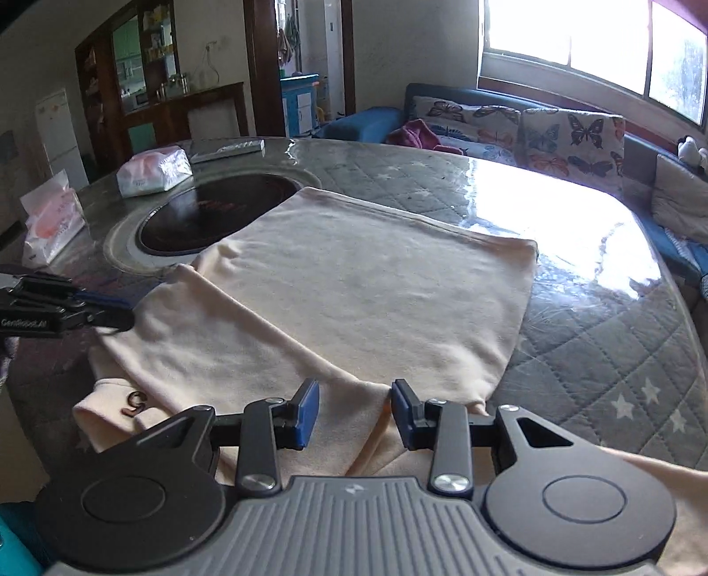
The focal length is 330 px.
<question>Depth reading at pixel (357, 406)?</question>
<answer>about 172 mm</answer>
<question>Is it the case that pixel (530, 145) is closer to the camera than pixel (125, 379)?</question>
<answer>no</answer>
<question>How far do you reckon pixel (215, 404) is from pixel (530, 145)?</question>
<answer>about 1822 mm</answer>
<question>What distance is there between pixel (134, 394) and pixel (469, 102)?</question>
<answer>about 1947 mm</answer>
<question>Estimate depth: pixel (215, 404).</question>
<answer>about 173 mm</answer>
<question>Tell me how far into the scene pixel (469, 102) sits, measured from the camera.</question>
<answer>about 1494 mm</answer>
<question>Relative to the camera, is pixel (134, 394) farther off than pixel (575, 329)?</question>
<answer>no</answer>
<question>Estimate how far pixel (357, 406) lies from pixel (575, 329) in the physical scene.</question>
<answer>about 188 mm</answer>
